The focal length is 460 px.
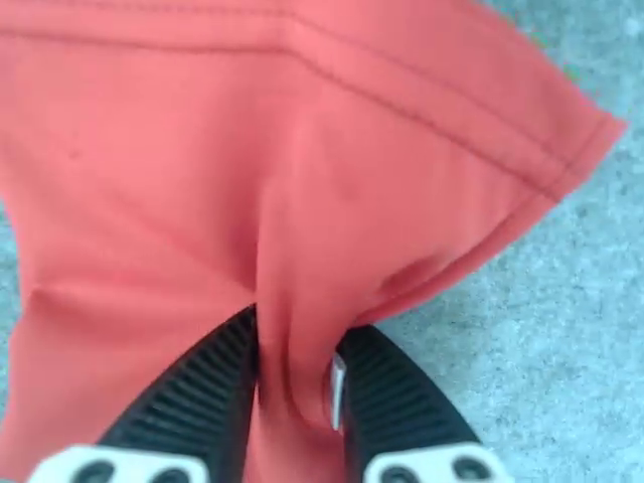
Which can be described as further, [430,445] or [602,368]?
[602,368]

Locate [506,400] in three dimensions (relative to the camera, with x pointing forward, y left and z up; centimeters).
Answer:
(20.2, -8.3, -7.1)

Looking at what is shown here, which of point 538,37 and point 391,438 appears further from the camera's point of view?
point 538,37

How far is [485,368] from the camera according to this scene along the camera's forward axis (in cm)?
19.7

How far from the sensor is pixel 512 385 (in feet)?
0.657

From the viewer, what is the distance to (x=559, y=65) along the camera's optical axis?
0.161 m

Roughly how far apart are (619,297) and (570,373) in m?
0.039

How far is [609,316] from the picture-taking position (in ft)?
0.647

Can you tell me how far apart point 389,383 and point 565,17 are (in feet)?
0.463

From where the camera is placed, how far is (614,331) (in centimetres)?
19.9

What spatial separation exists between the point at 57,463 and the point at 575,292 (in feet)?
0.631

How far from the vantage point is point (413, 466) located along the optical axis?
72 mm

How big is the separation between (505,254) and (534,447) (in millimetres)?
94

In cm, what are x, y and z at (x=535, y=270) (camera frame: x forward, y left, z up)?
(18.8, -8.9, -1.3)

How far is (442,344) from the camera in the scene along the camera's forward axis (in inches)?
7.63

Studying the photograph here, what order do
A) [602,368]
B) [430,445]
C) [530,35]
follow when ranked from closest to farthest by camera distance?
1. [430,445]
2. [530,35]
3. [602,368]

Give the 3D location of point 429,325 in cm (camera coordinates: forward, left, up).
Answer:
(19.2, -4.7, -3.6)

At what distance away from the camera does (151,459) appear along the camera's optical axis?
7.2cm

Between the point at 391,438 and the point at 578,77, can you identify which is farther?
the point at 578,77

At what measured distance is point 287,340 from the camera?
12.8 cm

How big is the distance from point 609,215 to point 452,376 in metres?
0.093

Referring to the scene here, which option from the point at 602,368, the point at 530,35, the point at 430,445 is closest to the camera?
the point at 430,445

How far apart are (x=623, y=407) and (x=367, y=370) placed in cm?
17.4
